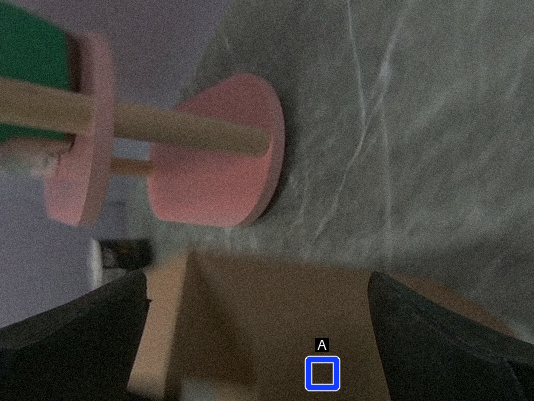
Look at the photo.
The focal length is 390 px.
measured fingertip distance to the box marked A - 45 mm.
